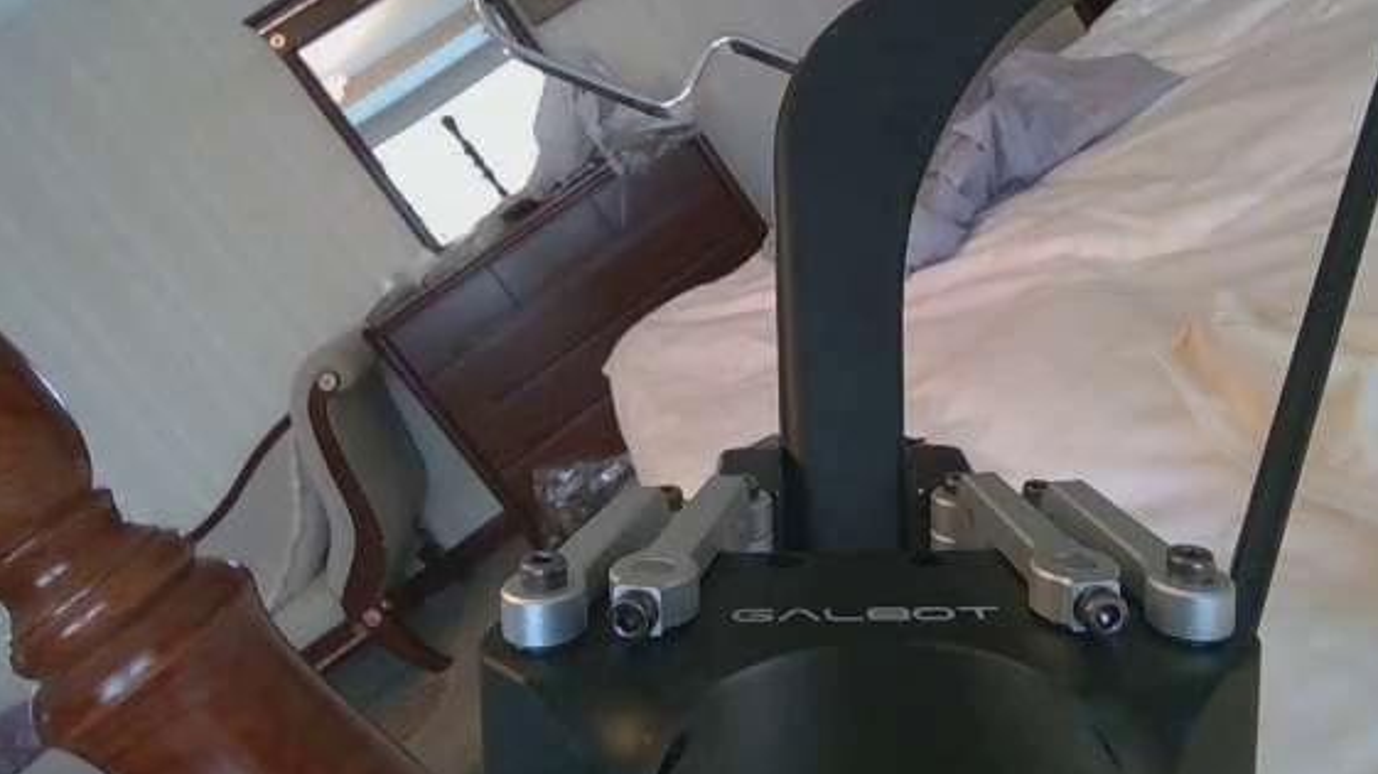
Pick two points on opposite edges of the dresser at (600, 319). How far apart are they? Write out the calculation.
True size ≈ 113.2 cm
Edges: (450, 440), (747, 201)
Size in the image = sqrt((747 - 450)^2 + (440 - 201)^2) = 381 px
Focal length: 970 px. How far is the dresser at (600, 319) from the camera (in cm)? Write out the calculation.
Distance from the camera = focal length * true size / size in the image = 970 * 113.2 / 381 = 288.2 cm
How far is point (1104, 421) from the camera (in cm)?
50.9
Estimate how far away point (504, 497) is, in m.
2.89
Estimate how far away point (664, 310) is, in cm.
150.3
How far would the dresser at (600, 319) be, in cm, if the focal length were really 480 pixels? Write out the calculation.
Distance from the camera = focal length * true size / size in the image = 480 * 113.2 / 381 = 142.6 cm
